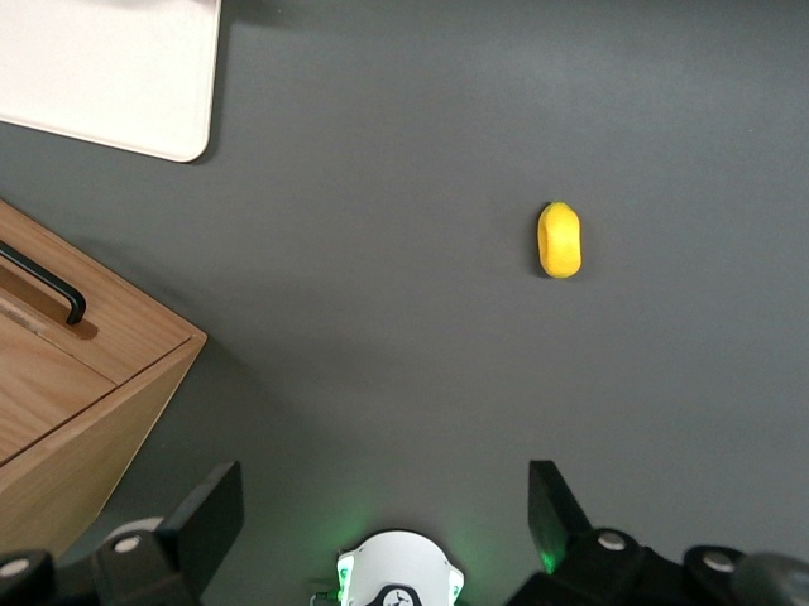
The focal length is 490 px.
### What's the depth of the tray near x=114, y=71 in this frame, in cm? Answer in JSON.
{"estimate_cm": 53.5}

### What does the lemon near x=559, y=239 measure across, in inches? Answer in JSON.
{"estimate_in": 1.9}

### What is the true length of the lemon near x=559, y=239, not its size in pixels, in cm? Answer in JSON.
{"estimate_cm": 8.3}

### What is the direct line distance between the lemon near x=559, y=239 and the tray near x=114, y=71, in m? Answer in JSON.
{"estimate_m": 0.523}

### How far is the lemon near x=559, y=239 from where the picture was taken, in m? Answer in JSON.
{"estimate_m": 0.522}

